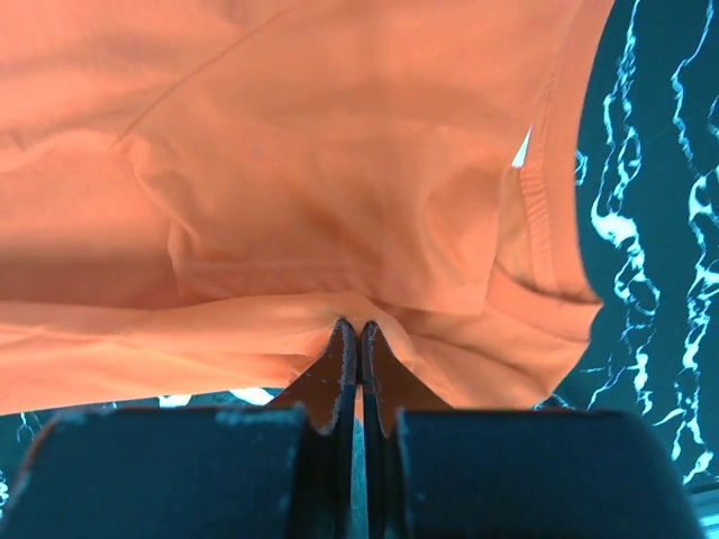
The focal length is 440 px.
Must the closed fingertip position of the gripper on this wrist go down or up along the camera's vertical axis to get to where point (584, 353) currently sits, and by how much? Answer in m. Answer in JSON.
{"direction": "down", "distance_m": 0.029}

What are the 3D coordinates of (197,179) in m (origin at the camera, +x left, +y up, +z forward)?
(0.075, 0.043, 0.196)

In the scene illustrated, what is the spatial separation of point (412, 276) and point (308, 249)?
52 mm

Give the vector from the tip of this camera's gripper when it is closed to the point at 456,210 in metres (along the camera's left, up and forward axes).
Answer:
(-0.045, 0.049, 0.056)

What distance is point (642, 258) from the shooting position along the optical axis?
246 mm

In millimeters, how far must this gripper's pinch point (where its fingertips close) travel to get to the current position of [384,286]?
69

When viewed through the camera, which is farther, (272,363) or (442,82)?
(272,363)

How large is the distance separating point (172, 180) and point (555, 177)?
0.594 ft

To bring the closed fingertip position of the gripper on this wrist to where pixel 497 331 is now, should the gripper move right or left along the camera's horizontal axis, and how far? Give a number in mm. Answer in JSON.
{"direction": "right", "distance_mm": 74}

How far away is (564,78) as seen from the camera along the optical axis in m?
0.196

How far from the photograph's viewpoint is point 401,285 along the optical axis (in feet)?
0.706

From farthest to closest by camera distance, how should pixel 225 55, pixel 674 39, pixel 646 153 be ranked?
pixel 646 153 > pixel 674 39 > pixel 225 55

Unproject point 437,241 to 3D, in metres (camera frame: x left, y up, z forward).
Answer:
(-0.034, 0.015, 0.207)

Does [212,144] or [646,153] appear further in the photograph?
[646,153]

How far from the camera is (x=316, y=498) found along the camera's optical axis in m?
0.051

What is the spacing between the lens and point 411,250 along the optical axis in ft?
0.686

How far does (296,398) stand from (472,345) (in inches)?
6.84

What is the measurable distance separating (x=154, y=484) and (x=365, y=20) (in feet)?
0.606

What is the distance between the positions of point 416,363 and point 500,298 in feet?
0.185

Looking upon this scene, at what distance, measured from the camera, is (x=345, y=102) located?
190 millimetres

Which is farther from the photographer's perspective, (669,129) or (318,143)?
(669,129)

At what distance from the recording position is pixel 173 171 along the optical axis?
0.636 feet

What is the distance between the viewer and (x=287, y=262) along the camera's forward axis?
0.214 meters

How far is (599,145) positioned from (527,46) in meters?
0.065

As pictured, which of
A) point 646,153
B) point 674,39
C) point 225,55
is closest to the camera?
point 225,55

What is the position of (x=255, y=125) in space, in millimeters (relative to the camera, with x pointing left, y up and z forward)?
(47, 64, 189)

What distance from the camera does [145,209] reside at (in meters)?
0.204
